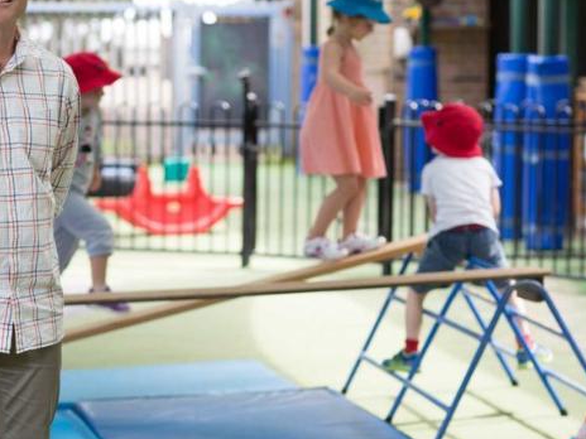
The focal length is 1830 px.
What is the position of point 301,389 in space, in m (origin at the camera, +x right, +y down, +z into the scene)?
(0.04, 0.84, 9.07)

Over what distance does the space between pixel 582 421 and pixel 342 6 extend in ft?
8.39

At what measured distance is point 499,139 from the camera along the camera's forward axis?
15.6m

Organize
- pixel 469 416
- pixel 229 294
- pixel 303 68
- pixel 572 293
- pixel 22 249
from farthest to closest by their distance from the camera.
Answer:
pixel 303 68 → pixel 572 293 → pixel 469 416 → pixel 229 294 → pixel 22 249

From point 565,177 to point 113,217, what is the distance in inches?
217

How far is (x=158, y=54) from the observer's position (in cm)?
2707

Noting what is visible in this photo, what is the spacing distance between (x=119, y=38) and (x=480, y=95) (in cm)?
620

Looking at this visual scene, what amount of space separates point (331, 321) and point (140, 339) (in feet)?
4.46

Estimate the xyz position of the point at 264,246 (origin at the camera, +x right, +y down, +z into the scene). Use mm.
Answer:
(-255, 243, 16381)

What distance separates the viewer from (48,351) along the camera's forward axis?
4993 millimetres

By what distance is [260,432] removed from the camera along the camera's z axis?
8.02 metres

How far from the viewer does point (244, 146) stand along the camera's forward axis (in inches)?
575

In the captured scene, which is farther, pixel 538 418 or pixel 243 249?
pixel 243 249

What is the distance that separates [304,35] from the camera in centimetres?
2567

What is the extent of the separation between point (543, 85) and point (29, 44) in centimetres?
1067

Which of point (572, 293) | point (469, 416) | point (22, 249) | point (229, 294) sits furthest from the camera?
point (572, 293)

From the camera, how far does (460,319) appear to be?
39.0 ft

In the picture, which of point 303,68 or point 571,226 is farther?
point 303,68

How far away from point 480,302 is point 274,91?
15.3 metres

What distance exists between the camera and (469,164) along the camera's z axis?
9102 mm

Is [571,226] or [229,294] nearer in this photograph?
[229,294]

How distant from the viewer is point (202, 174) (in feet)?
81.6

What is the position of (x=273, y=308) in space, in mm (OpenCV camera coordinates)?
(-133, 604, 12397)
